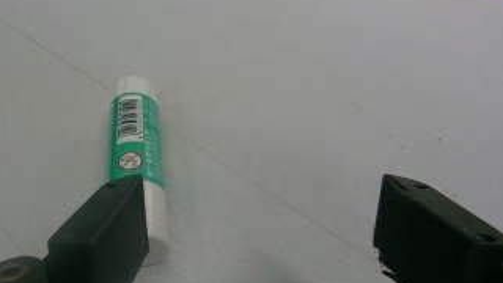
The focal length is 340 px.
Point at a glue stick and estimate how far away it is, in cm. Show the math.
Location: (134, 142)
Endpoints: (108, 173), (161, 168)
Size in pixels = sqrt((161 - 108)^2 + (173 - 168)^2) = 53 px
Physical size: about 2.2 cm
Depth = focal length * physical size / size in pixels = 340 * 2.2 / 53 = 14.1 cm
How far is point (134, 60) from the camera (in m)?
0.23
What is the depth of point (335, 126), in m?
0.19
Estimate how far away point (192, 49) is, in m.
0.24
